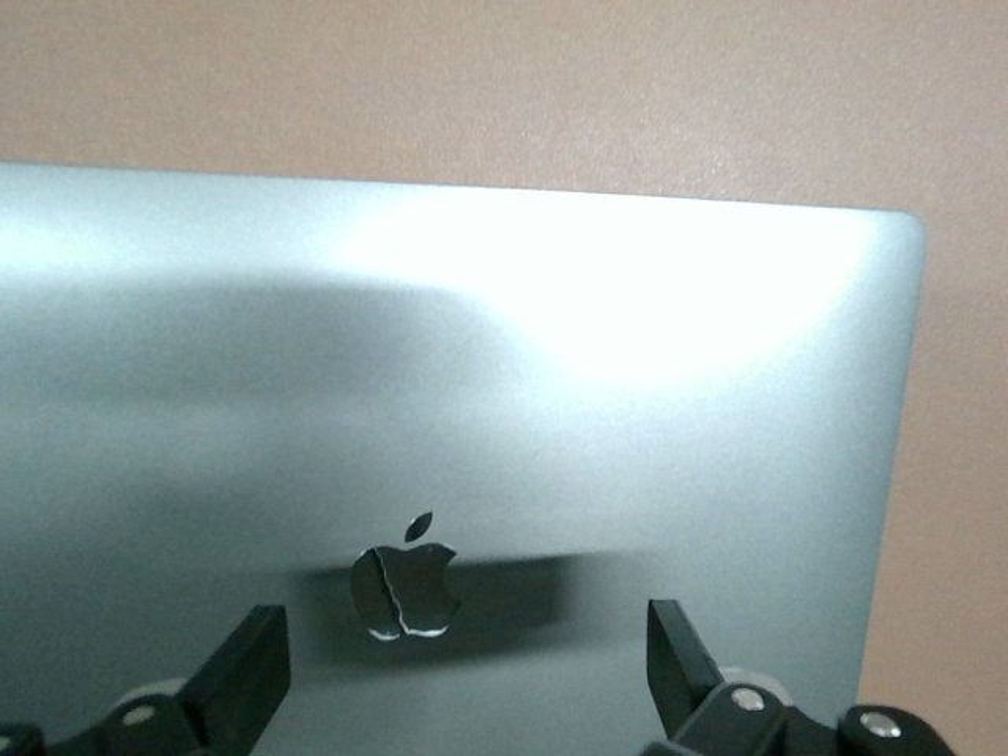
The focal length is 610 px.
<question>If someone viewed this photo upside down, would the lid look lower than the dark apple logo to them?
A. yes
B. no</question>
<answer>A</answer>
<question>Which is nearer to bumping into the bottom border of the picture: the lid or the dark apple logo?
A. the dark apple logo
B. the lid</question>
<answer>A</answer>
